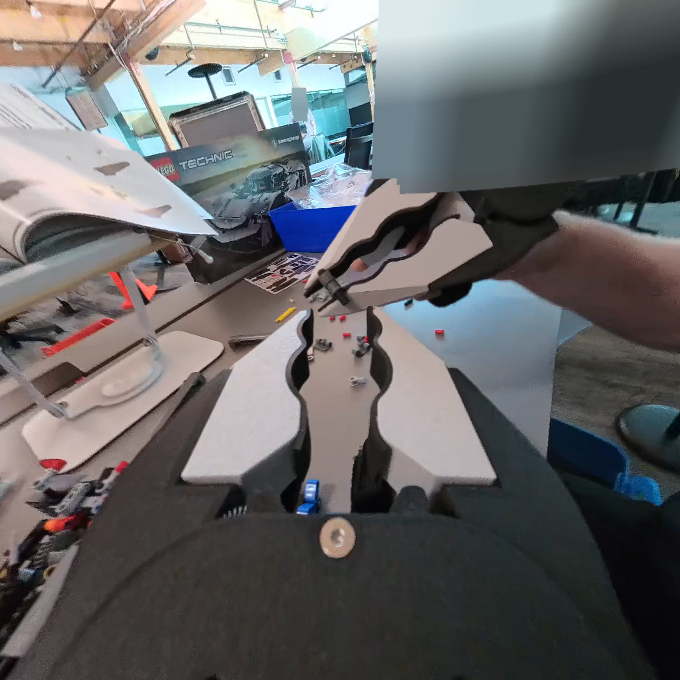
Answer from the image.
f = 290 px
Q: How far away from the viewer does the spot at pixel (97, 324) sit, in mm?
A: 2004
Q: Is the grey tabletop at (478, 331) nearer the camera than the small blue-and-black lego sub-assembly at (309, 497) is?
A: no
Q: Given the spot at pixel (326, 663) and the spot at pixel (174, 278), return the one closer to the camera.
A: spot at pixel (326, 663)
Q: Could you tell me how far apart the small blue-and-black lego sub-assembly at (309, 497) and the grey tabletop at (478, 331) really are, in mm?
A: 257
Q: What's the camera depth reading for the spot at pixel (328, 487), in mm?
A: 223
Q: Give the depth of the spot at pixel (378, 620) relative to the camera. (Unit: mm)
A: 41
